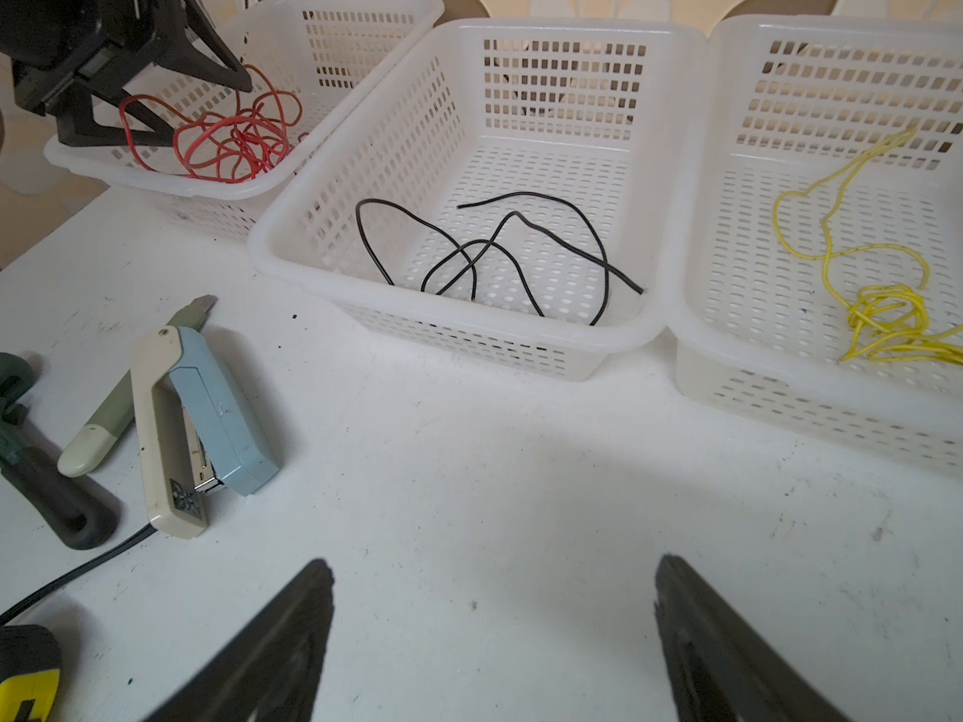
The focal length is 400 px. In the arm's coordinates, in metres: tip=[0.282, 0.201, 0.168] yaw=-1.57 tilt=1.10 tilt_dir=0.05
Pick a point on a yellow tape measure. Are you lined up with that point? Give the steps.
Yellow tape measure: pixel (17, 655)
Spot straight below the gripper: (517, 632)
Error right in the picture: about -0.265 m
Error up in the picture: about -0.008 m
Picture right, in the arm's axes = (cos(yaw), sin(yaw)) = (cos(-1.57), sin(-1.57)) = (0.001, -1.000)
Picture up, in the arm's axes = (-sin(yaw), cos(yaw)) = (1.000, 0.001)
Move = error right * picture right + error up * picture up = -0.265 * (0.001, -1.000) + (-0.008) * (1.000, 0.001) = (-0.008, 0.265) m
Goal = tip + move = (0.282, 0.201) + (-0.008, 0.265) = (0.274, 0.466) m
Distance to move = sqrt((-0.008)^2 + 0.265^2) = 0.265 m
Lined up (within 0.02 m)? 0.265 >= 0.02, so no
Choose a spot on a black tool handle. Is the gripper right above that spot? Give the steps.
Black tool handle: pixel (80, 520)
Spot straight below the gripper: (517, 632)
Error right in the picture: about -0.290 m
Error up in the picture: about 0.062 m
Picture right, in the arm's axes = (cos(yaw), sin(yaw)) = (cos(-1.57), sin(-1.57)) = (0.001, -1.000)
Picture up, in the arm's axes = (-sin(yaw), cos(yaw)) = (1.000, 0.001)
Move = error right * picture right + error up * picture up = -0.290 * (0.001, -1.000) + 0.062 * (1.000, 0.001) = (0.062, 0.290) m
Goal = tip + move = (0.282, 0.201) + (0.062, 0.290) = (0.344, 0.491) m
Distance to move = sqrt(0.062^2 + 0.290^2) = 0.297 m
Lined up (within 0.02 m)? 0.297 >= 0.02, so no
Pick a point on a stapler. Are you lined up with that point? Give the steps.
Stapler: pixel (201, 437)
Spot straight below the gripper: (517, 632)
Error right in the picture: about -0.203 m
Error up in the picture: about 0.101 m
Picture right, in the arm's axes = (cos(yaw), sin(yaw)) = (cos(-1.57), sin(-1.57)) = (0.001, -1.000)
Picture up, in the arm's axes = (-sin(yaw), cos(yaw)) = (1.000, 0.001)
Move = error right * picture right + error up * picture up = -0.203 * (0.001, -1.000) + 0.101 * (1.000, 0.001) = (0.101, 0.203) m
Goal = tip + move = (0.282, 0.201) + (0.101, 0.203) = (0.383, 0.404) m
Distance to move = sqrt(0.101^2 + 0.203^2) = 0.227 m
Lined up (within 0.02 m)? 0.227 >= 0.02, so no
